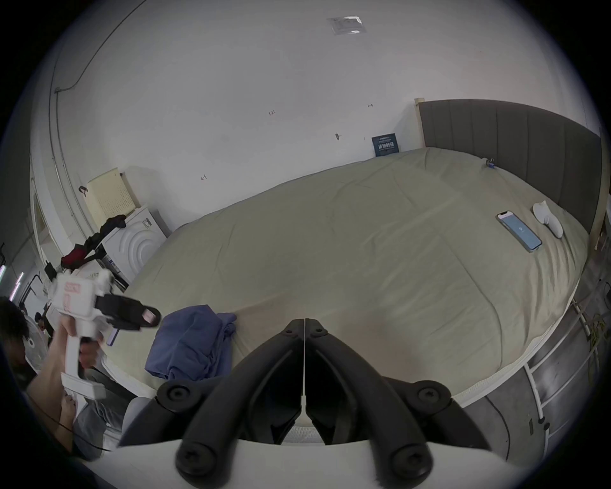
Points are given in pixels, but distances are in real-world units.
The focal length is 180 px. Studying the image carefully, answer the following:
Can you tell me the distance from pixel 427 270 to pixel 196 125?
1454 mm

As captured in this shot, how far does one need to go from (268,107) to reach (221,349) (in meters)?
1.219

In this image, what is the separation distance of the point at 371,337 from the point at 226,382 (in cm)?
23.5

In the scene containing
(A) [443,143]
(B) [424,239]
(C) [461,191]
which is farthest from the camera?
(A) [443,143]

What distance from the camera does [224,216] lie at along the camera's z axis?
94.6 centimetres

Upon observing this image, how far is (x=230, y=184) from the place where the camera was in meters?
1.187

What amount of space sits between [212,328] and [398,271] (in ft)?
1.141

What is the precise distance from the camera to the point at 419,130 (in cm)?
92.9

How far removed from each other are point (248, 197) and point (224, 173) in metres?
0.253

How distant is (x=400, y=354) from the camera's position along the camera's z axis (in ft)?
0.636

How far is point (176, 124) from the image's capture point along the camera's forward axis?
88.8 centimetres

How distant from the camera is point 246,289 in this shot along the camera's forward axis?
399 millimetres

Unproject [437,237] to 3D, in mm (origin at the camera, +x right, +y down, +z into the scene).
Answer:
(284, -17, 324)

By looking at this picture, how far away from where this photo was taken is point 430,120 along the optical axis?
720mm

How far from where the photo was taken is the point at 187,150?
1017mm

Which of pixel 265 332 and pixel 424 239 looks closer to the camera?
pixel 265 332

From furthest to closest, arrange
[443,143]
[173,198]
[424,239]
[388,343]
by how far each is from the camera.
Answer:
[173,198] → [443,143] → [424,239] → [388,343]

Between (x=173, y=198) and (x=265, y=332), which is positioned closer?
(x=265, y=332)

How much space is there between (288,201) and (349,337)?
2.104 ft

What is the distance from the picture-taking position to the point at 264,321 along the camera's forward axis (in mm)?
314

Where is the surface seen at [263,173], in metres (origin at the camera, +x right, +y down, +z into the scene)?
(-0.288, -0.482, 1.150)

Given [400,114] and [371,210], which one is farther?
[400,114]

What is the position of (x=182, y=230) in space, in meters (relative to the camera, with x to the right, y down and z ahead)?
(-0.894, -0.106, 1.121)
